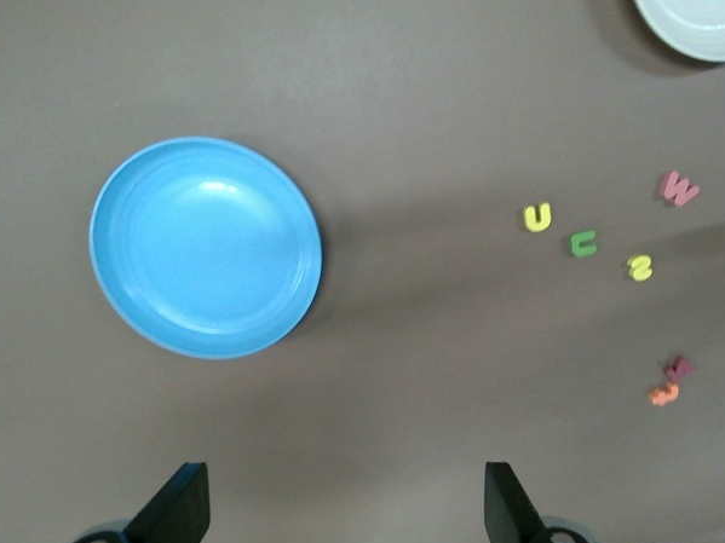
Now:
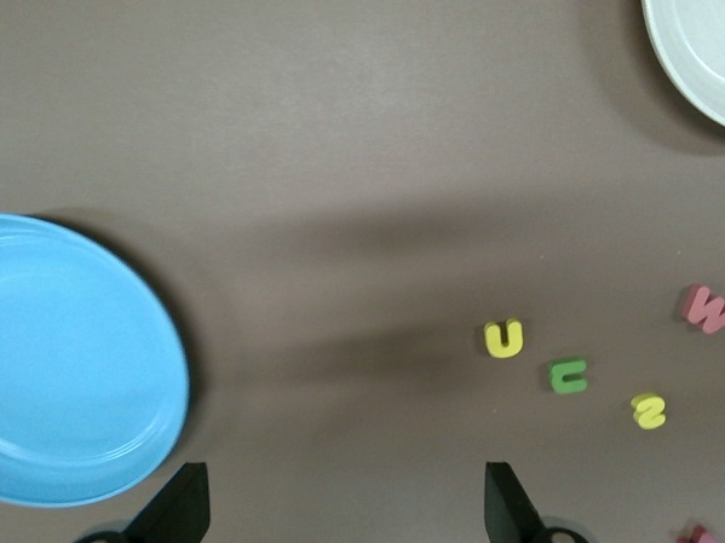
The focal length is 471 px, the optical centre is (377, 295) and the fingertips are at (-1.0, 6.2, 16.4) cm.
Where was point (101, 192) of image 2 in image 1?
[256, 122]
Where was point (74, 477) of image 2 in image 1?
[230, 339]
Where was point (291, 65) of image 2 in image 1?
[387, 25]
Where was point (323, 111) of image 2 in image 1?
[410, 57]
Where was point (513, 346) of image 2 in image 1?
[544, 222]
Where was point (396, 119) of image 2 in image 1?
[460, 60]
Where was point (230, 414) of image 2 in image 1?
[342, 290]
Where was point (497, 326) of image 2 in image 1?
[533, 208]
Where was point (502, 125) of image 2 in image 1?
[533, 61]
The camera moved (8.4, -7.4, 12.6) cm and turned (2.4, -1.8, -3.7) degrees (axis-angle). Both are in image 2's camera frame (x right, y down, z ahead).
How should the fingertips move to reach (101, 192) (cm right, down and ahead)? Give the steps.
Match in image 1: (256, 122)
Lens distortion: small
Corrected for the turn = (256, 122) rotated by (-2.4, 1.8, 3.7) degrees = (284, 138)
Parallax in x = 284 - 101 = 183 px
Pixels from centre = 284 - 377 = -93 px
Depth = (focal length * move right - pixels from centre * move ahead) / parallax = (471 * 8.4 - (-93) * 12.6) / 183 = (3956.4 - (-1171.8)) / 183 = 5128.2 / 183 = 28.0 cm
Right of the camera: about -16.7 cm
Down from the camera: about -6.2 cm
From the fingertips = (right, down, depth) - fingertips = (-16.7, -6.2, 28.0) - (-1.0, 6.2, 16.4) = (-15.7, -12.4, 11.6) cm
Between the fingers? no
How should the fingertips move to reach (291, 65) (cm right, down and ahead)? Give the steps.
Match in image 1: (387, 25)
Lens distortion: small
Corrected for the turn = (387, 25) rotated by (-2.4, 1.8, 3.7) degrees = (418, 52)
Parallax in x = 418 - 291 = 127 px
Pixels from centre = 418 - 377 = 41 px
Depth = (focal length * move right - pixels from centre * move ahead) / parallax = (471 * 8.4 - 41 * 12.6) / 127 = (3956.4 - 516.6) / 127 = 3439.8 / 127 = 27.1 cm
Right of the camera: about -5.0 cm
Down from the camera: about -13.4 cm
From the fingertips = (right, down, depth) - fingertips = (-5.0, -13.4, 27.1) - (-1.0, 6.2, 16.4) = (-4.0, -19.6, 10.7) cm
Between the fingers? no
